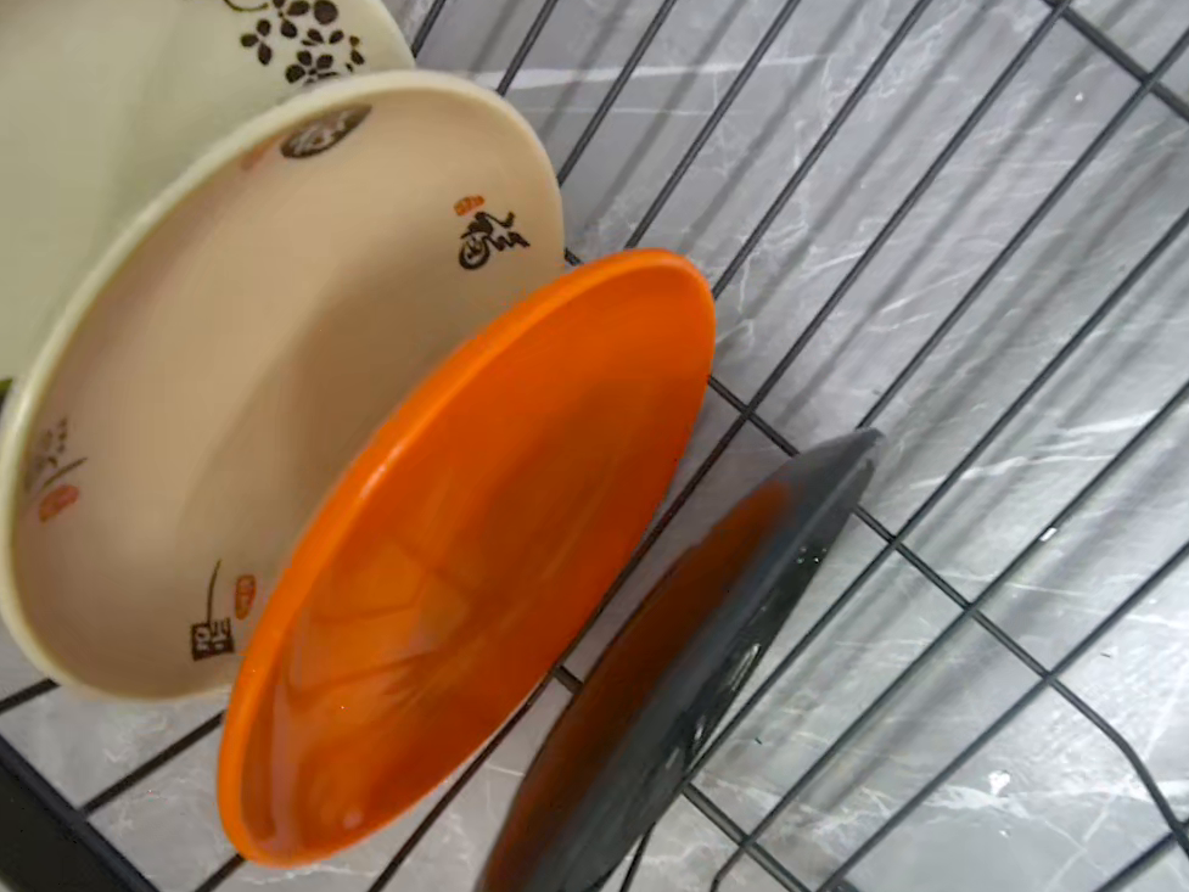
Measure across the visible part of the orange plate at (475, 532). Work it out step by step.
Physical size ~ 13.1 cm
Edge pixels: (251, 858), (667, 253)
Size in pixels = sqrt((667 - 251)**2 + (858 - 253)**2) = 734 px
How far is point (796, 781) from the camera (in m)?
0.272
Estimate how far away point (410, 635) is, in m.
0.187
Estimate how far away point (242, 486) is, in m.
0.195
